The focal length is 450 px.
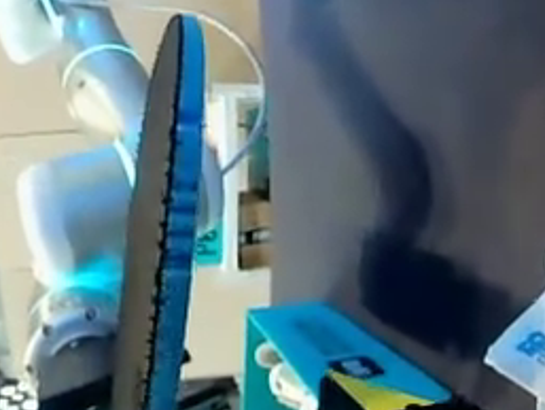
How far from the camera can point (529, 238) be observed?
1.108ft

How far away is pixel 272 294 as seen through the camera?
3.407 feet

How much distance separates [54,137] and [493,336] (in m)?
2.133

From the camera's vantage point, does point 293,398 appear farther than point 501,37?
Yes

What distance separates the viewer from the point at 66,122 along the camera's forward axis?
2011 millimetres

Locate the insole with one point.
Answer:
[162,326]

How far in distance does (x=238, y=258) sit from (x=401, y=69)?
1443 mm

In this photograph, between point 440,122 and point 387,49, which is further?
point 387,49

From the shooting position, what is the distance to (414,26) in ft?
1.534

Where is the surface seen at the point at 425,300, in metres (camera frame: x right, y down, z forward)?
(0.178, 0.105, 0.485)

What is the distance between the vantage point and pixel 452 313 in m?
0.436

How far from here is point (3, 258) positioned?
2.136 meters

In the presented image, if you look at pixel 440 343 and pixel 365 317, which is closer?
pixel 440 343

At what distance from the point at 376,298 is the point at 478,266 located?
0.208m

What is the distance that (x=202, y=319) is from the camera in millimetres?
2668

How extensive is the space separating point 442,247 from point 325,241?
12.02 inches

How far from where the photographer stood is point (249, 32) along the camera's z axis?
2145 millimetres

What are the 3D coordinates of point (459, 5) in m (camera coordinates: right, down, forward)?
(0.196, -0.191, 0.389)
